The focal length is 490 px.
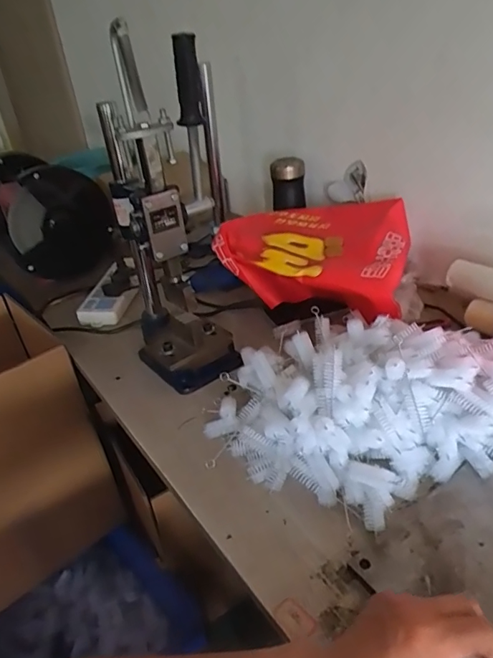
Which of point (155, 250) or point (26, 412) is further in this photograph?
point (26, 412)

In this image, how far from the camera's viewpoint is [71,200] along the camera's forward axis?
103.7 cm

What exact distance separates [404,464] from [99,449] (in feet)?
2.036

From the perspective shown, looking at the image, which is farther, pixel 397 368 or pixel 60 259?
pixel 60 259

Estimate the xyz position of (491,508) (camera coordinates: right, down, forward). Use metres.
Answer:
(0.250, 0.184, 0.498)

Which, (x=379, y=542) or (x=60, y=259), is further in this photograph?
(x=60, y=259)

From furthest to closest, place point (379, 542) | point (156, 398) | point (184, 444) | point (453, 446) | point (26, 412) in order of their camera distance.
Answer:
point (26, 412), point (156, 398), point (184, 444), point (453, 446), point (379, 542)

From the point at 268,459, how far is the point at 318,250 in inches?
16.68

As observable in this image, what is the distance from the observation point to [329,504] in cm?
52.2

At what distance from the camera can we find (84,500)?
3.096 feet

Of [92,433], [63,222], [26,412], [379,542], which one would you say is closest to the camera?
[379,542]

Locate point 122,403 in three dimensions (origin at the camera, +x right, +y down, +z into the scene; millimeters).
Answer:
(-187, 113, 737)

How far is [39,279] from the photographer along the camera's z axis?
1.066 m

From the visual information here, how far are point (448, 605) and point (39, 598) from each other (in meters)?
1.047

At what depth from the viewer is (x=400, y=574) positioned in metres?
0.444

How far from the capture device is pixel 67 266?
1.101 m

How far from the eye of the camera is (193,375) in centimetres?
73.0

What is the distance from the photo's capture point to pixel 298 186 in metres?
1.074

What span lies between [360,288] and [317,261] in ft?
0.408

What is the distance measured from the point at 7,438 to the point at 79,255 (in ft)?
1.498

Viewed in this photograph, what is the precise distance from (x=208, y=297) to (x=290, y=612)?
2.230 ft

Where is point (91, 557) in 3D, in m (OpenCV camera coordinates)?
(-0.368, 0.541, 1.155)

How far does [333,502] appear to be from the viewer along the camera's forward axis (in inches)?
20.60
